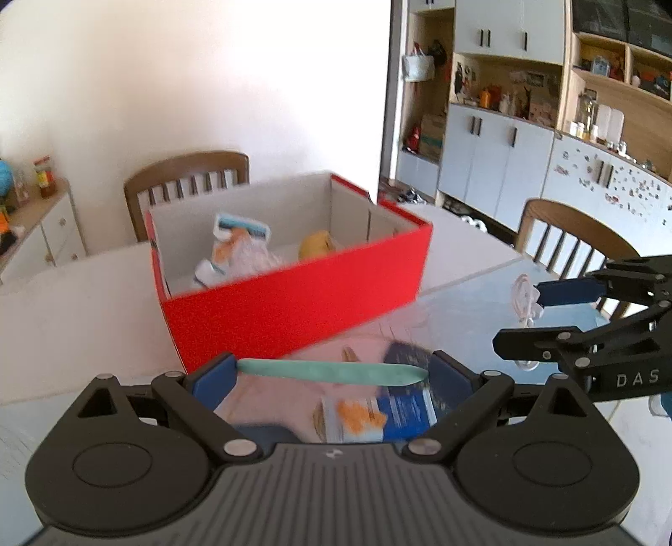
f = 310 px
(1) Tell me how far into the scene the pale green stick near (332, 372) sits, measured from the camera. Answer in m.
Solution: 0.14
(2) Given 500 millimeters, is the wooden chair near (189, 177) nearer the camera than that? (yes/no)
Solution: No.
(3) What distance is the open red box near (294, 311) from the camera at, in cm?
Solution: 28
